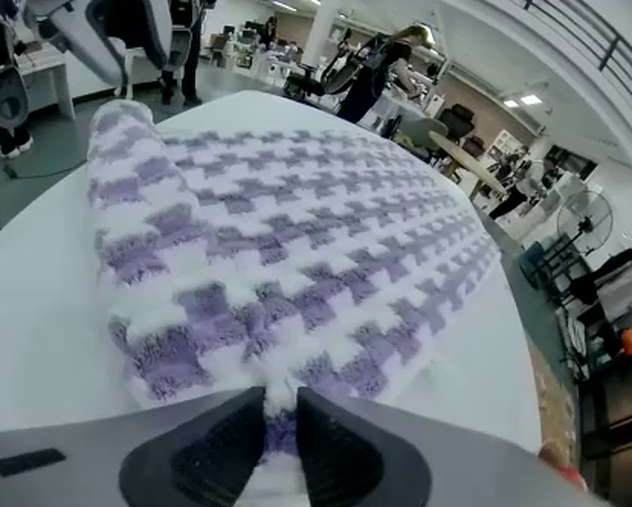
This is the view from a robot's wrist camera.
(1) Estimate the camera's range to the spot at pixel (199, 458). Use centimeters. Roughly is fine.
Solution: 5
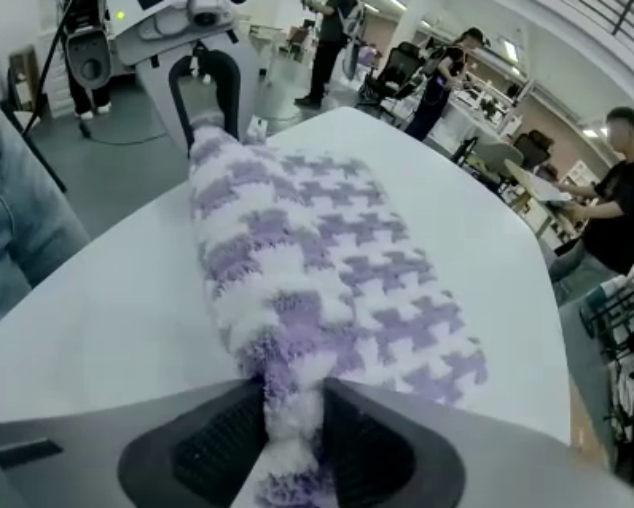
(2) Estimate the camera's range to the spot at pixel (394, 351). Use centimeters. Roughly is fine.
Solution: 26
